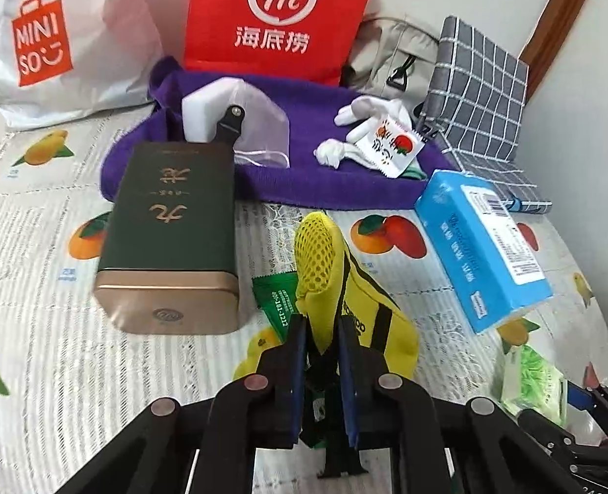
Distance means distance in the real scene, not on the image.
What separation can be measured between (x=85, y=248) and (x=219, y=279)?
142mm

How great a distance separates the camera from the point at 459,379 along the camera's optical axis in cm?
20.2

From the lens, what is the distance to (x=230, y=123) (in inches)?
11.22

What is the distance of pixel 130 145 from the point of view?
215 mm

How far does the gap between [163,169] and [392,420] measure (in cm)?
18.5

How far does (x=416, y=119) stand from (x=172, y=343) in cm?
46.8

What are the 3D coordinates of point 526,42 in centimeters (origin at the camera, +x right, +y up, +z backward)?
(53.0, 50.0, -44.7)

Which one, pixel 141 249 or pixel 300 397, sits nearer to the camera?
pixel 300 397

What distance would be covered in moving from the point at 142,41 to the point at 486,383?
1.656ft

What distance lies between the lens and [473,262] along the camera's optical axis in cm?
23.3

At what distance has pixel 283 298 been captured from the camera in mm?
210

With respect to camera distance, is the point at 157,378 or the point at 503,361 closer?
the point at 157,378

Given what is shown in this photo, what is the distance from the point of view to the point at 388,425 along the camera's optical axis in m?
0.063

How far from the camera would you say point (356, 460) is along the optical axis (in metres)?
0.152

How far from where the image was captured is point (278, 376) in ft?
0.259

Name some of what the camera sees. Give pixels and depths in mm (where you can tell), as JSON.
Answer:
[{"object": "white Miniso bag", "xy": [56, 29]}, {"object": "green sachet", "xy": [275, 298], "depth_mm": 210}, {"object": "white plush toy", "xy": [365, 126], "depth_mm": 341}, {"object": "purple towel", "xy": [275, 170], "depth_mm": 243}, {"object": "dark green tin box", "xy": [173, 230], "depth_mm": 152}, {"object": "beige bag", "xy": [394, 59], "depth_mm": 386}]

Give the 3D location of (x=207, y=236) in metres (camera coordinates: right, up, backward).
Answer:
(-0.052, 0.005, -0.155)
